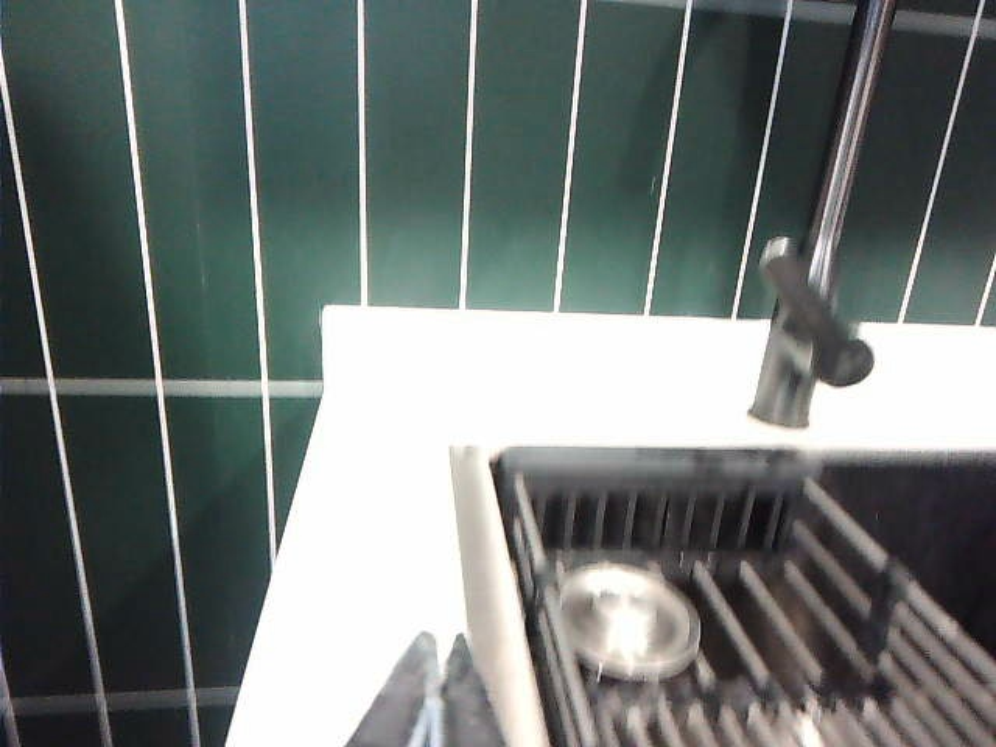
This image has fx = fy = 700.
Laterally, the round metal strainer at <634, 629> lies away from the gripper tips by 75 millimeters to the right.
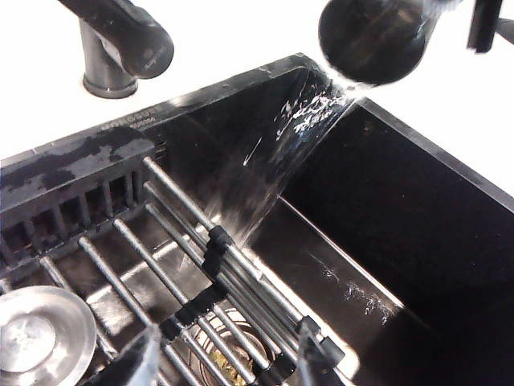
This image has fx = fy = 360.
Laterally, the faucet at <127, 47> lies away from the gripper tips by 86 millimeters to the left.
